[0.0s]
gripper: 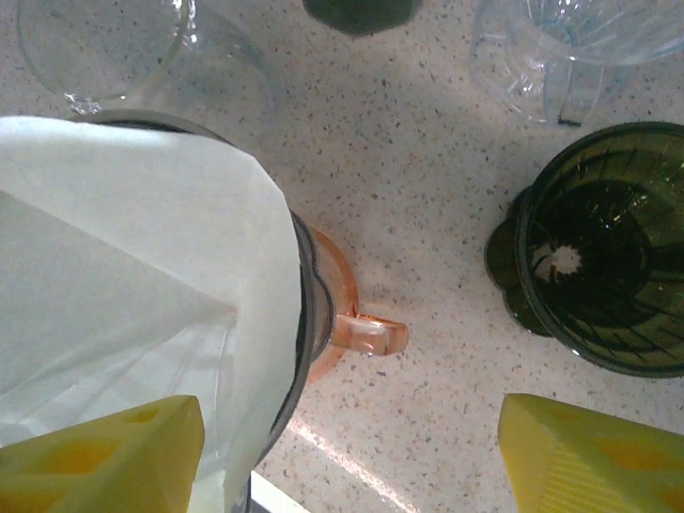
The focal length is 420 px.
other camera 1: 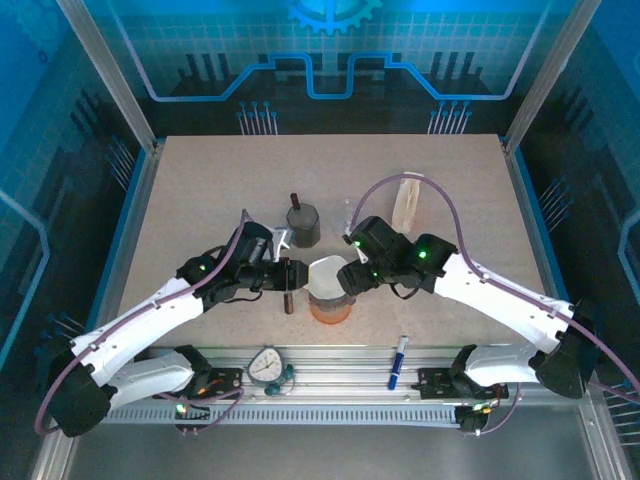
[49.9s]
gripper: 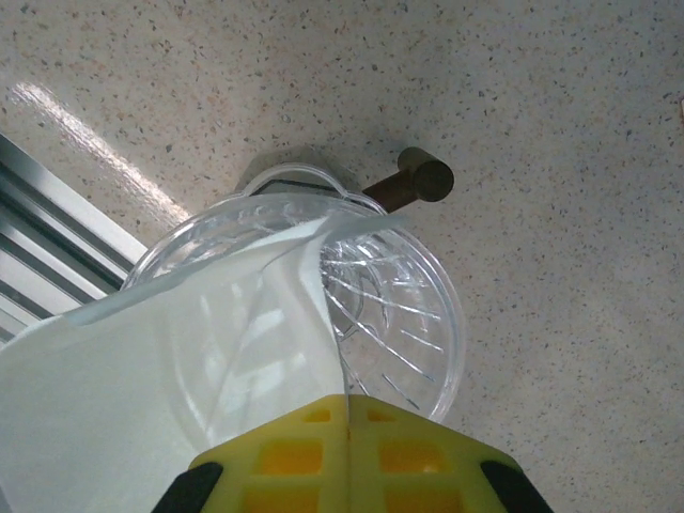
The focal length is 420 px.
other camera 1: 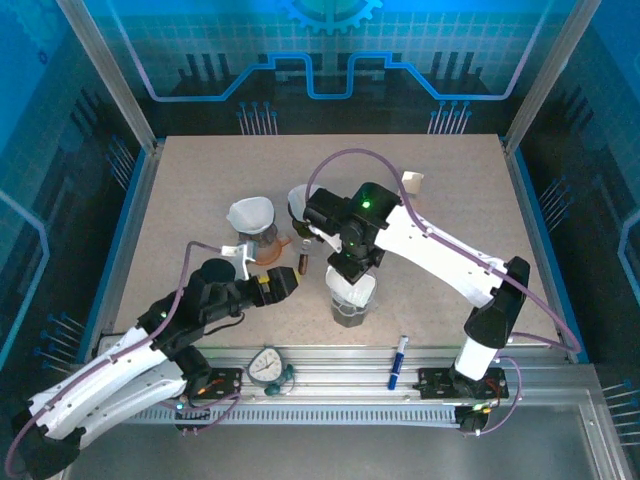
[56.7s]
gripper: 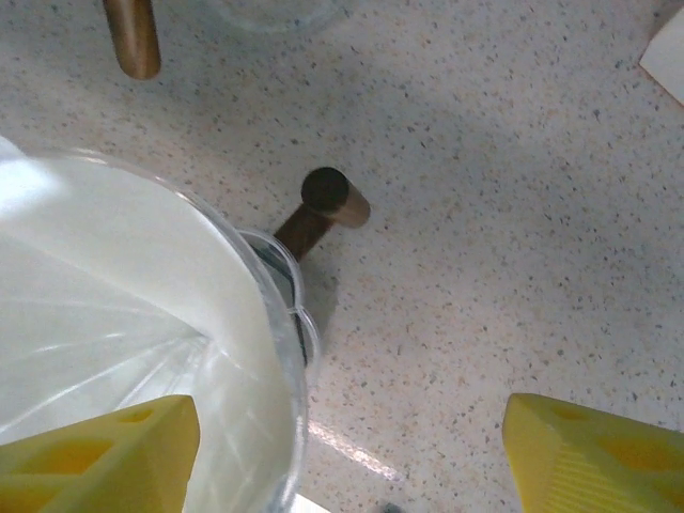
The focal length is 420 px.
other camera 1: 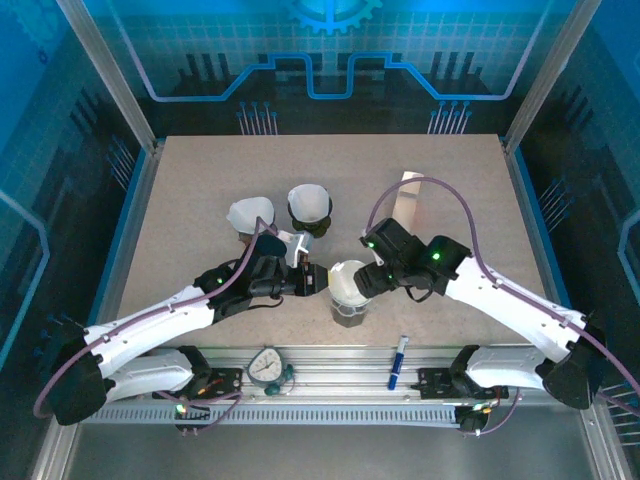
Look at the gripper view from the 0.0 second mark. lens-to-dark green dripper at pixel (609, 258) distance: 23.6 cm
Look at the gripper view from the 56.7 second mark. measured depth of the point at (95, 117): 26.2 cm
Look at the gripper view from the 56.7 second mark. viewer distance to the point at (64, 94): 26.3 cm
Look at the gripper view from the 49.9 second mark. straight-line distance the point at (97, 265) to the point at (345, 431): 27.4 cm
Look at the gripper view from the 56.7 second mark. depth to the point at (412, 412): 25.1 cm
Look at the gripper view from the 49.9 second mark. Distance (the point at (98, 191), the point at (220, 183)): 7.8 cm
